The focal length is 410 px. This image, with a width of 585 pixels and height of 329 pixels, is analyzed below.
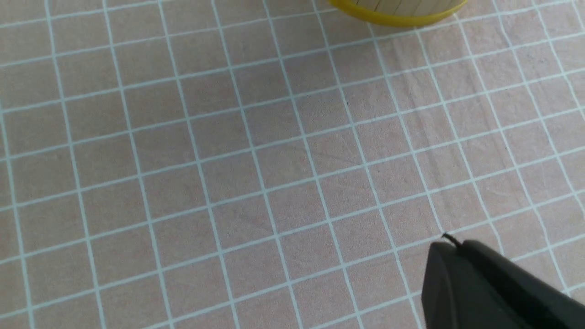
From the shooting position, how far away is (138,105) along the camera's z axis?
0.357m

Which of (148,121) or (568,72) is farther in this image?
(568,72)

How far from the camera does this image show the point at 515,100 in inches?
16.30

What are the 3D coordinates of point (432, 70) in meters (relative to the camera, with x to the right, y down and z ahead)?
(0.135, -0.098, 0.408)

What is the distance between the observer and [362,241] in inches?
14.03

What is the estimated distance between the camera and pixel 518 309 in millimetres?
86

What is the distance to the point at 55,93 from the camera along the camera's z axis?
13.73 inches

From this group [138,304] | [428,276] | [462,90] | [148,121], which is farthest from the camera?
[462,90]

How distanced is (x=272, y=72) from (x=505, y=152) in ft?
0.772

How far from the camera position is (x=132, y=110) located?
0.355 metres

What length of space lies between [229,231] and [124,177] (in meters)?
0.097

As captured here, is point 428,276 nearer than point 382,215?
Yes

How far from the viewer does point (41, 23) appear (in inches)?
14.24

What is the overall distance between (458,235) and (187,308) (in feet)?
0.787

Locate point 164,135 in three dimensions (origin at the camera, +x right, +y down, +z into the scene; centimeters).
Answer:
(-11.2, -3.0, 35.4)

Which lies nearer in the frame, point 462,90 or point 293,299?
point 293,299

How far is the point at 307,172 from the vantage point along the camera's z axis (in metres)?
0.364

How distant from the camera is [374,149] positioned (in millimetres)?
379

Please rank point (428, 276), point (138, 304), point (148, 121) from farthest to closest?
point (148, 121) > point (138, 304) > point (428, 276)

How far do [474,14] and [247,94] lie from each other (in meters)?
0.255

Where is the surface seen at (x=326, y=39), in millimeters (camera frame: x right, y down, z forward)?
(30, -126, 400)

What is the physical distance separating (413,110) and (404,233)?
0.387ft

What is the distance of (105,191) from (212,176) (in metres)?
0.085
